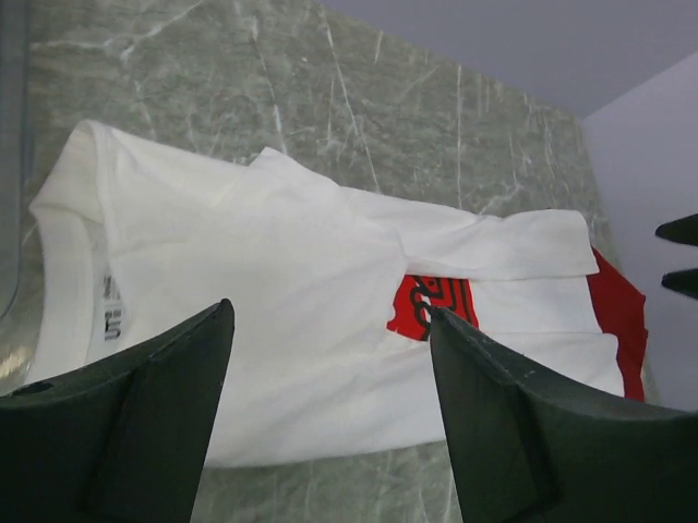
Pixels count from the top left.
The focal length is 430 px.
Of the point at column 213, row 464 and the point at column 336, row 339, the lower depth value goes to the point at column 213, row 464.
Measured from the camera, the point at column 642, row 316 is 666 mm away.
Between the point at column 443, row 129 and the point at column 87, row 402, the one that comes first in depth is the point at column 87, row 402.
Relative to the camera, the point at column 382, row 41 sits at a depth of 568 mm.
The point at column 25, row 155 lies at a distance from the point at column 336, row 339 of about 281 mm.
